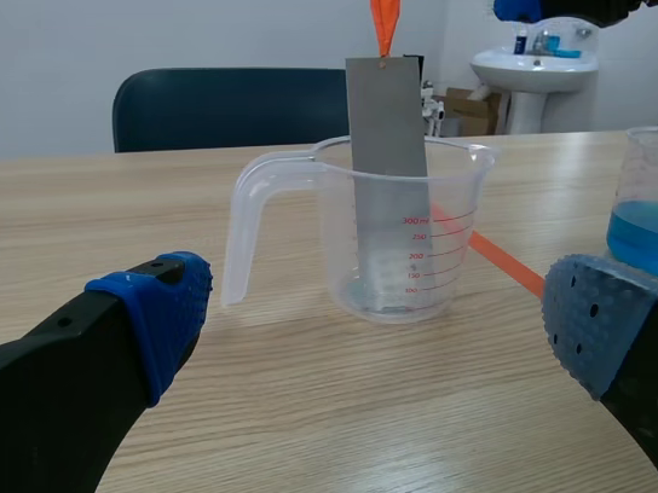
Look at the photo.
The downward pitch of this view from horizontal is 25°.
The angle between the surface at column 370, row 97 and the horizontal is 54°.
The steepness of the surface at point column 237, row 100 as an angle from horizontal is 61°.
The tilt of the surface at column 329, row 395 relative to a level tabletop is 0°.
